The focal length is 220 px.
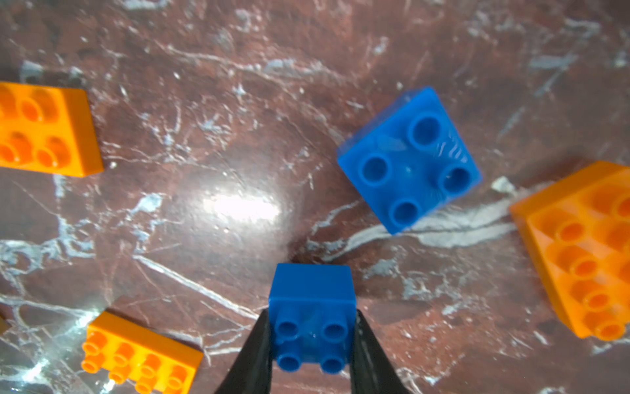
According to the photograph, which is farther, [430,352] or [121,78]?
[430,352]

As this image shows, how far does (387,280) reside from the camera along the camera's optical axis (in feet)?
0.345

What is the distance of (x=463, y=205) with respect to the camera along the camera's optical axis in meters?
0.090

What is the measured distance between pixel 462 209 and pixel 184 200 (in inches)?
4.74

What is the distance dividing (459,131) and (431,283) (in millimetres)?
64

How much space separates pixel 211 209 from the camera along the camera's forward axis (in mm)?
101

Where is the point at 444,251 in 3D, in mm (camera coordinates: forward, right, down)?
(97, 59, 24)

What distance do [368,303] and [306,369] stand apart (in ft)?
0.196

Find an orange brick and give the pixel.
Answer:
(586, 248)

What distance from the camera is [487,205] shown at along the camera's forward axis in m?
0.089

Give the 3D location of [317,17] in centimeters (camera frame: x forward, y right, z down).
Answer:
(7.3, 0.3, -5.4)

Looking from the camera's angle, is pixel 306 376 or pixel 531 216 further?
pixel 306 376

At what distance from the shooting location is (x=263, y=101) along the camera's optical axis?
84 millimetres

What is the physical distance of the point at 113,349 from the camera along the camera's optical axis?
127 mm

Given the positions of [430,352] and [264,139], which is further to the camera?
[430,352]

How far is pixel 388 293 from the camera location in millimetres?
108

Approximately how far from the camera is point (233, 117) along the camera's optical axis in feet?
0.285

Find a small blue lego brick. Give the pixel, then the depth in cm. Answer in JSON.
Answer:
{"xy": [311, 290], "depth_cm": 8.4}

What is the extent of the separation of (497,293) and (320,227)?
8.7 cm
